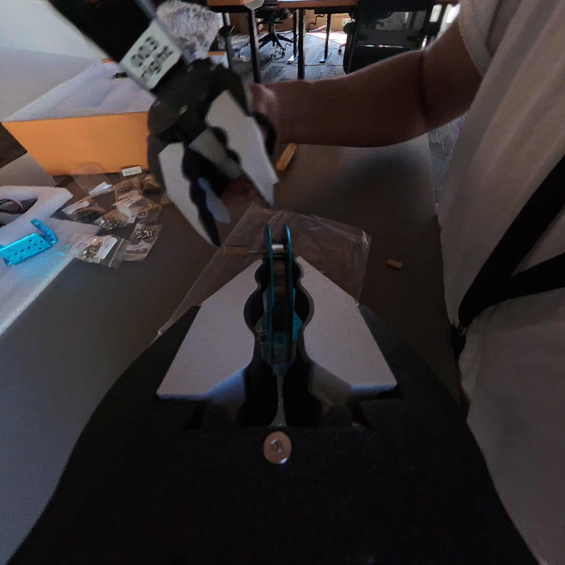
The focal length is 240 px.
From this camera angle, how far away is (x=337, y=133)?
32.1 centimetres

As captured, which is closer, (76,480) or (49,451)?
(76,480)

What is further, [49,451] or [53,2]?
[49,451]

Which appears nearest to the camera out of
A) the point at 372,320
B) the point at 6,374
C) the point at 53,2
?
the point at 372,320

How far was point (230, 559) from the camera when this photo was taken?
0.121 ft

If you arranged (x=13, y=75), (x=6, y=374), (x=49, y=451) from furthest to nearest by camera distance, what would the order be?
(x=13, y=75)
(x=6, y=374)
(x=49, y=451)

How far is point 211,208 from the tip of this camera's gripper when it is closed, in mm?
89

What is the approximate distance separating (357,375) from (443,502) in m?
0.030

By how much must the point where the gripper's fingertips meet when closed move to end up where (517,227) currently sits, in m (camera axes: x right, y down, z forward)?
(0.154, -0.022, 0.003)

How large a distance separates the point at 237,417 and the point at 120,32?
0.945ft

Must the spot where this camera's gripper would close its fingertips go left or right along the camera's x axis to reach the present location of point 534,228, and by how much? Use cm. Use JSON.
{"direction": "right", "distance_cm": 15.6}

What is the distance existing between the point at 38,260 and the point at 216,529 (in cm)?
39.6

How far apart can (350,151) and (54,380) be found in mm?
504

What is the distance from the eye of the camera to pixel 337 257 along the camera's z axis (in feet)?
0.928

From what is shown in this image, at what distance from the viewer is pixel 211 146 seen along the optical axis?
0.679 feet

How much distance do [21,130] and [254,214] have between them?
1.238 ft

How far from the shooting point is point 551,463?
116 millimetres

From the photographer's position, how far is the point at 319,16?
12.919 ft

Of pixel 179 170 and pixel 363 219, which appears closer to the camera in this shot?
pixel 179 170

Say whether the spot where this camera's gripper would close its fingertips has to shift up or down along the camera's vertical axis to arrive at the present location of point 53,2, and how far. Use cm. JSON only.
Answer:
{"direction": "up", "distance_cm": 14.4}

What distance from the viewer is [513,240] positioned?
157 millimetres

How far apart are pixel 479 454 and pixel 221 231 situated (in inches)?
12.33

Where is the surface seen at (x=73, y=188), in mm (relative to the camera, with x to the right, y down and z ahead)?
(-347, -156, 393)

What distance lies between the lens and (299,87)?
28.8cm

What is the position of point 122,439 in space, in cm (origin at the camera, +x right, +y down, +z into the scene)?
(-3.7, 3.6, 5.4)

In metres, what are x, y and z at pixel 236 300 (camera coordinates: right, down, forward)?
(-0.019, 0.007, 0.098)

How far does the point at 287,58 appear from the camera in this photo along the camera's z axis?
340.4cm
